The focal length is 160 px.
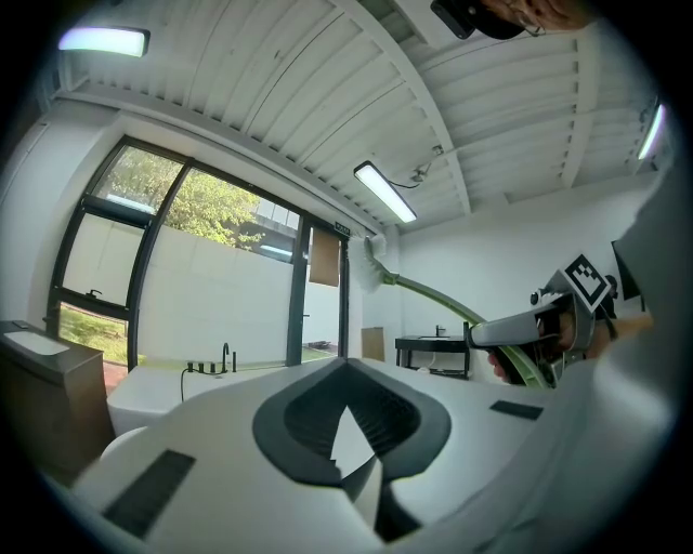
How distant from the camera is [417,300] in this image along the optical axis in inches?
151.26

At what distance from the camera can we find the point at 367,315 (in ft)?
11.69

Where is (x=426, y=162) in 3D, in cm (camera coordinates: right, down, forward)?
(118.1, -172.6, 212.8)

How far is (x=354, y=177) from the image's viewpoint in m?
2.89

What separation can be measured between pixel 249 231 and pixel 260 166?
1080 mm

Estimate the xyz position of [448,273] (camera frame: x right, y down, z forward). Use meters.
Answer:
(2.306, -0.003, 3.488)

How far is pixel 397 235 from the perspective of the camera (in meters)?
4.36

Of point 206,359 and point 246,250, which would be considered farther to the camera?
point 246,250

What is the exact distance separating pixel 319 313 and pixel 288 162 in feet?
9.38

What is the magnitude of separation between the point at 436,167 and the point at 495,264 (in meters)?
2.37

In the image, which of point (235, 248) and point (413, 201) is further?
point (413, 201)

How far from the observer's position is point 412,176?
2.22m

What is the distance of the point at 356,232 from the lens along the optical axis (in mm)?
4023

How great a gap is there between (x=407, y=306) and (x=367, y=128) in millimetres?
3798

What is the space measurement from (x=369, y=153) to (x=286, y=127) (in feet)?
4.49

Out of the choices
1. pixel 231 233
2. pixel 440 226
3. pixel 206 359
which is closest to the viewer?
pixel 206 359

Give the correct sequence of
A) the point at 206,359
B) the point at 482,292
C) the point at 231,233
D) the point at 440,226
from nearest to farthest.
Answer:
the point at 206,359 < the point at 231,233 < the point at 482,292 < the point at 440,226

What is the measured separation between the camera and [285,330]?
2.61m

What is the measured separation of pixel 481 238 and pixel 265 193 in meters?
4.62

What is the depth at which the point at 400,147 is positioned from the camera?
220.0 centimetres

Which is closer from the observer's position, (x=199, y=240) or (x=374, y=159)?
(x=199, y=240)

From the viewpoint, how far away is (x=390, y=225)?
14.600 feet

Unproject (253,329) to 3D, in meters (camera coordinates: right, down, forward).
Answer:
(-1.470, 0.861, 2.218)
